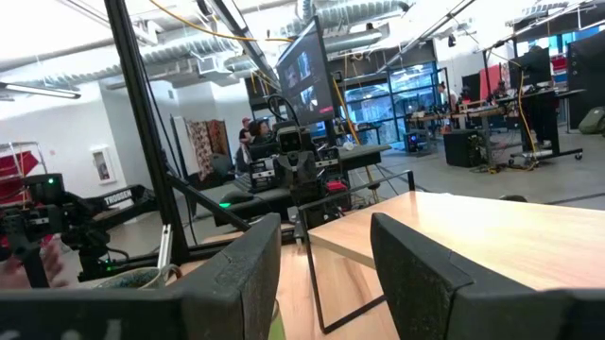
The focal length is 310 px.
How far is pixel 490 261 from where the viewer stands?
0.245m

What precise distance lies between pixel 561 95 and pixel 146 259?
4652 millimetres

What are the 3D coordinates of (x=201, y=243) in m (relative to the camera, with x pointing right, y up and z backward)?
(-0.285, -0.205, -0.885)

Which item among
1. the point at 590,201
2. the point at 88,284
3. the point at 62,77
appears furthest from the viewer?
the point at 62,77

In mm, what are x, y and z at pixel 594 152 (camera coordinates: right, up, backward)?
(3818, 258, -3950)

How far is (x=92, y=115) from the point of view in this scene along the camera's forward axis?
4.642m

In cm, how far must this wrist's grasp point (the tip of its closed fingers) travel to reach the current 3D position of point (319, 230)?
28.4

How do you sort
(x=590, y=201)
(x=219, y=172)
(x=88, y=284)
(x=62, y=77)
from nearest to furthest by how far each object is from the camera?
1. (x=88, y=284)
2. (x=590, y=201)
3. (x=219, y=172)
4. (x=62, y=77)

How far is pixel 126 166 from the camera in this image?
4.868m

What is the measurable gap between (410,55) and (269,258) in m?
6.004

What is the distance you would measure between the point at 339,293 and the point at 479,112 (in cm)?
421.5

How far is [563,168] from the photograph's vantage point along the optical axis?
3.530 m

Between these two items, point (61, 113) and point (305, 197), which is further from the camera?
point (61, 113)

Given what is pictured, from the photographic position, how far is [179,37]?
162.29 inches

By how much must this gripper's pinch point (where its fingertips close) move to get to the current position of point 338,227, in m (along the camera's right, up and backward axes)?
(0.038, -0.050, -0.277)

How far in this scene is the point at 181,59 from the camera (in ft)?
15.601

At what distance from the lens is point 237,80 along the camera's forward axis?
5.257 meters

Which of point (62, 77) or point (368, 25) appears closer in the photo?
point (62, 77)

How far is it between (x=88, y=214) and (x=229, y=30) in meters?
3.657

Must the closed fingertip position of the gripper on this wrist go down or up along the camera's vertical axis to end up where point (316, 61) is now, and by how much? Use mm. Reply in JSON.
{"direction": "up", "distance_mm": 432}

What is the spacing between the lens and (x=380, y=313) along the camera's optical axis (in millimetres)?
435

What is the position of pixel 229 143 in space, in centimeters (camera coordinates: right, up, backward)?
(-119.5, 49.2, -516.1)

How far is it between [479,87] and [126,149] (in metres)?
5.548

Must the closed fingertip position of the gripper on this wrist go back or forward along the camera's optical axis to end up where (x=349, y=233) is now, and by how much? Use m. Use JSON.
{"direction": "forward", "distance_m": 0.250}

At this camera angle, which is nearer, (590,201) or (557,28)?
(590,201)

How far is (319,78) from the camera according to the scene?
45.01 inches

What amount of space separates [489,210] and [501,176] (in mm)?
4026
